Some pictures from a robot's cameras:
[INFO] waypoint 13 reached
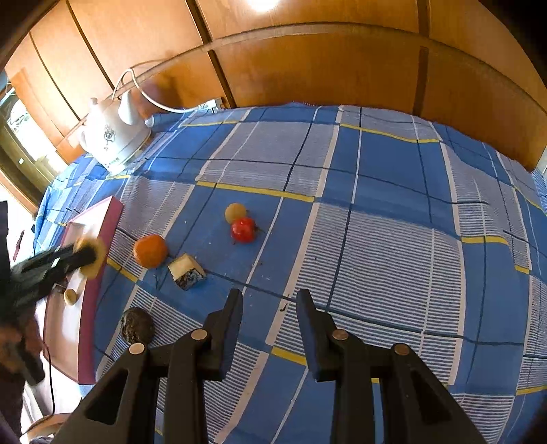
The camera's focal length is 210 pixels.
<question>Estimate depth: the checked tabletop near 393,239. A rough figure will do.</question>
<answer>179 mm</answer>
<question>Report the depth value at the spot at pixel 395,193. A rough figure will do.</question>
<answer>202 mm</answer>
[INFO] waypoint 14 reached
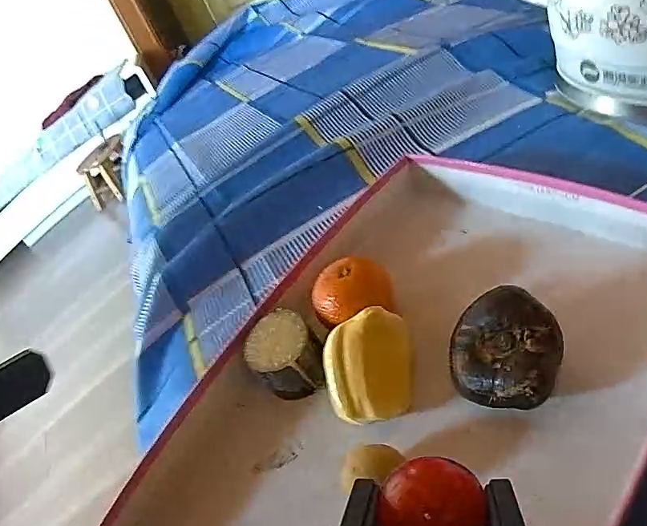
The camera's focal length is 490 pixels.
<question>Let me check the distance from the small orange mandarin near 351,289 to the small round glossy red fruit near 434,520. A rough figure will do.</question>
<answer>139 mm</answer>
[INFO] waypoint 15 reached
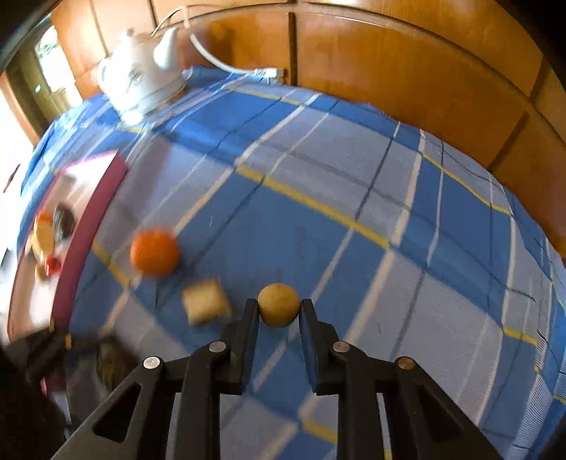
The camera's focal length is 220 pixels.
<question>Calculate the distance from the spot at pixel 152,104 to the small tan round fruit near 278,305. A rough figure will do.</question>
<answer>397 mm</answer>
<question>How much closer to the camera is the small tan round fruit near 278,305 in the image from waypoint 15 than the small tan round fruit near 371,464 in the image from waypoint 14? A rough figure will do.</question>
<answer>62 mm</answer>
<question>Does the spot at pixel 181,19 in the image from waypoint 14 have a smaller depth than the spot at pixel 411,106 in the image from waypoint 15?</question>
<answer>No</answer>
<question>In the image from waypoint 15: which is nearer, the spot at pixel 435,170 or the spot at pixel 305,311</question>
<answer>The spot at pixel 305,311</answer>
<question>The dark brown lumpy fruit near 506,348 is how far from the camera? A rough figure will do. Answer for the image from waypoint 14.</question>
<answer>177 mm</answer>
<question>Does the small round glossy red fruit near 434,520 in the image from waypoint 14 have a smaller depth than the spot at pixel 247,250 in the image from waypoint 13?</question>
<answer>Yes</answer>
